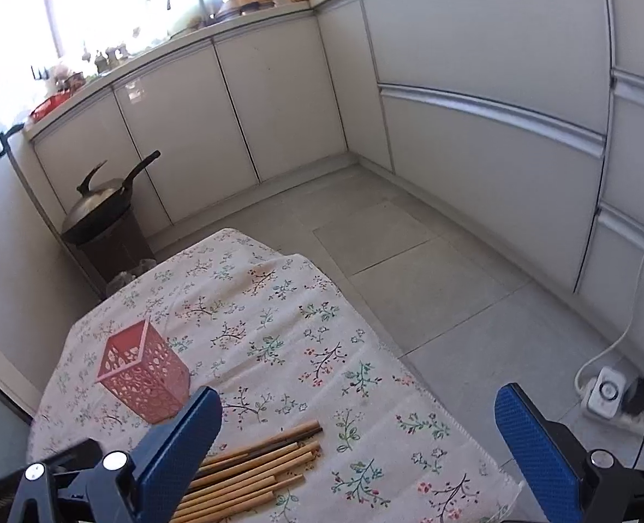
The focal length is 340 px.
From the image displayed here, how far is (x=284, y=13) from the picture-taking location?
3.337ft

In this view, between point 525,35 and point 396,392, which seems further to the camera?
point 525,35

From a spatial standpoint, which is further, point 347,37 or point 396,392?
point 347,37

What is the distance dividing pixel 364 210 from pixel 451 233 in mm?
326

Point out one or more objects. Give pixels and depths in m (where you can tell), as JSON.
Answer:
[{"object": "small table", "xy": [495, 486], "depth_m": 0.204}, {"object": "grey tiled floor", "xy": [419, 261], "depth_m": 0.857}, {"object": "counter", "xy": [234, 16]}, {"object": "pink holder", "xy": [144, 377], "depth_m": 0.308}, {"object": "dark wok", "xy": [96, 202], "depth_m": 0.886}]

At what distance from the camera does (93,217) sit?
0.874 metres

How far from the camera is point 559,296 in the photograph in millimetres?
617

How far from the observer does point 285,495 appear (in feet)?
0.820

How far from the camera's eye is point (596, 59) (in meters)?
0.286

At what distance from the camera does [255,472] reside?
272 mm

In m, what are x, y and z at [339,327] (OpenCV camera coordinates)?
(0.021, 0.078, 0.395)

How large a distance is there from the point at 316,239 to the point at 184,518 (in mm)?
896

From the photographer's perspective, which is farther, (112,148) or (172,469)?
(112,148)

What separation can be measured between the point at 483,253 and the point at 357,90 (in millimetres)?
700

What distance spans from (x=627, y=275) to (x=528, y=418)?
52.7 cm

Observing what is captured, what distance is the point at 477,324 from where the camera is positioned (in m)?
0.647

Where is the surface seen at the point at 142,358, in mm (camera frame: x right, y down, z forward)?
(-187, 94, 300)

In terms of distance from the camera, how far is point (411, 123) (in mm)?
867
